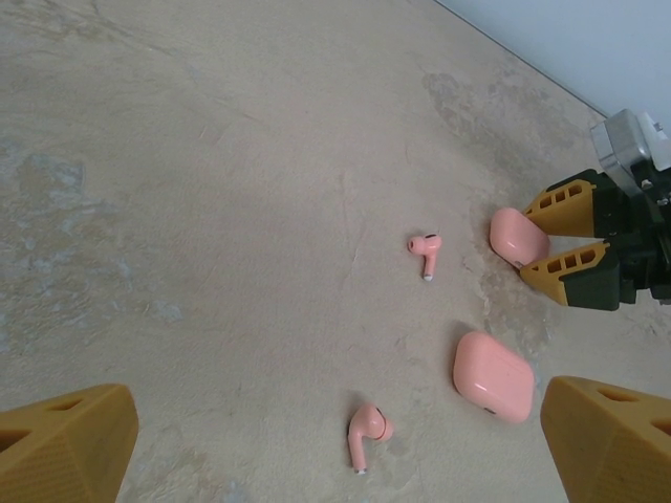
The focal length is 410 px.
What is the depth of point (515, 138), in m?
0.429
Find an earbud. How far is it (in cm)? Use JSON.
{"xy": [367, 428], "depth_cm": 20.8}
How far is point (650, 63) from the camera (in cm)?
61.9
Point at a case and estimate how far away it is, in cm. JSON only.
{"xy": [493, 375], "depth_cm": 25.1}
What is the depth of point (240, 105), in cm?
25.8
